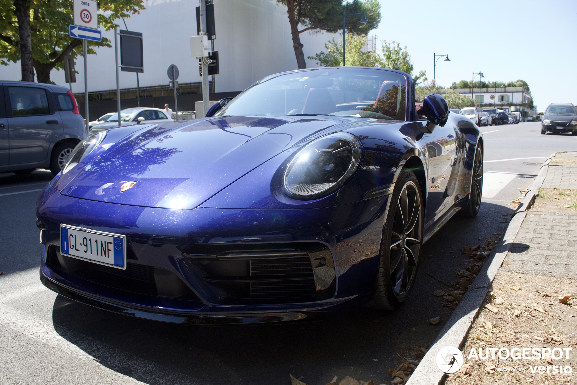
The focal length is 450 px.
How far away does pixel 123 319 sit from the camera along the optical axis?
2.29m

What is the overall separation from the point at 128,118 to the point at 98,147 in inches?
483

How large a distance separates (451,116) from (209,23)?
880cm

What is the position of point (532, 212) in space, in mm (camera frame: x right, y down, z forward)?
(2269, 190, 4191)

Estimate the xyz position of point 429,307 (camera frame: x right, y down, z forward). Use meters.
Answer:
(0.78, 0.63, 2.48)

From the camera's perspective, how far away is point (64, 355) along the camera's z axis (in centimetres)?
194

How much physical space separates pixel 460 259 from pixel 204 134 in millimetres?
2069

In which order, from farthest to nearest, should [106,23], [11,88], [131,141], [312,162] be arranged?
[106,23]
[11,88]
[131,141]
[312,162]

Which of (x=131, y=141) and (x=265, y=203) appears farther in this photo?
(x=131, y=141)

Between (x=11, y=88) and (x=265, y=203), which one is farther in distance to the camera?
(x=11, y=88)

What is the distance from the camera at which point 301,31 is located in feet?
104

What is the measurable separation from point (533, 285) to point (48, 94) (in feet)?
25.1

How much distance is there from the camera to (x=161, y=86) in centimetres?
3203

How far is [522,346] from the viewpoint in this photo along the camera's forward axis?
6.22ft

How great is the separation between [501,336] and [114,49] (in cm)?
3956

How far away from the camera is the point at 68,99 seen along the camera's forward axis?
7.84 meters

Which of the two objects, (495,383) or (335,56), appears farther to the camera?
(335,56)

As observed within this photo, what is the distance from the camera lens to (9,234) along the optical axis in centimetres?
390

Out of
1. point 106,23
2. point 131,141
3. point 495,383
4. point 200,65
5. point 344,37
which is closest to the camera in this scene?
point 495,383

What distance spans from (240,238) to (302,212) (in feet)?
0.84

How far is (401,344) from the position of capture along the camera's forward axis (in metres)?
2.07

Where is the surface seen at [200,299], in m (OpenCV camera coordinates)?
(-0.34, 0.42, 1.76)

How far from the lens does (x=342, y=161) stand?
76.6 inches
